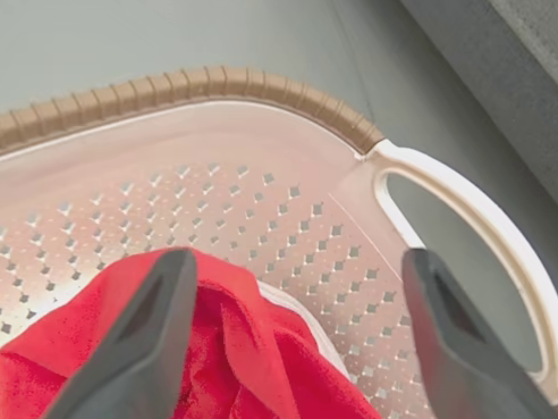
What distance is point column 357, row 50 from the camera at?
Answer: Estimated at 17.9 in.
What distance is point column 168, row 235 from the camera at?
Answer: Estimated at 10.6 in.
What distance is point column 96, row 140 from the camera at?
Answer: Estimated at 7.9 in.
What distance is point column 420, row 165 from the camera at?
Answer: Estimated at 7.9 in.
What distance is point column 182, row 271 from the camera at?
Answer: Estimated at 3.9 in.
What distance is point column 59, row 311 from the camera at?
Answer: Estimated at 9.8 in.
